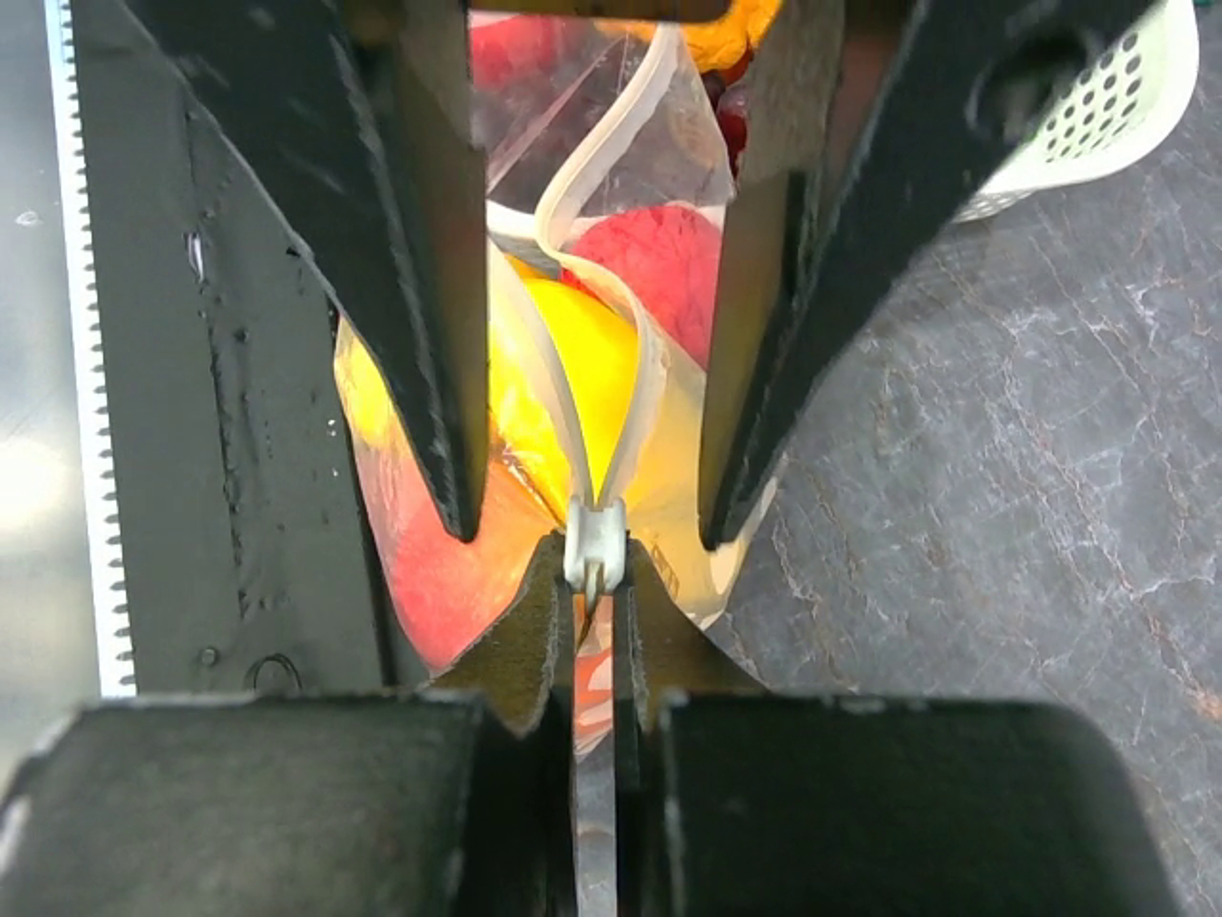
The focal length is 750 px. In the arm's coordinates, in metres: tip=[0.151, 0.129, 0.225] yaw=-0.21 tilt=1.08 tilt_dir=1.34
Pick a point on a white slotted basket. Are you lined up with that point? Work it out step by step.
White slotted basket: at (1131, 96)
Going straight down, the gripper lands at: (597, 564)
Error right in the picture ≈ 0.252 m
Error up in the picture ≈ 0.224 m
Picture right, in the arm's axes = (cos(yaw), sin(yaw)) = (cos(-0.21), sin(-0.21)) = (0.978, -0.208)
Picture up, in the arm's axes = (-sin(yaw), cos(yaw)) = (0.208, 0.978)
Move = error right × picture right + error up × picture up = 0.252 × (0.978, -0.208) + 0.224 × (0.208, 0.978) = (0.293, 0.167) m
New position = tip + move = (0.151, 0.129) + (0.293, 0.167) = (0.444, 0.296) m
Distance to move = √(0.293² + 0.167²) = 0.337 m
Lined up (within 0.02 m)? 0.337 ≥ 0.02, so no
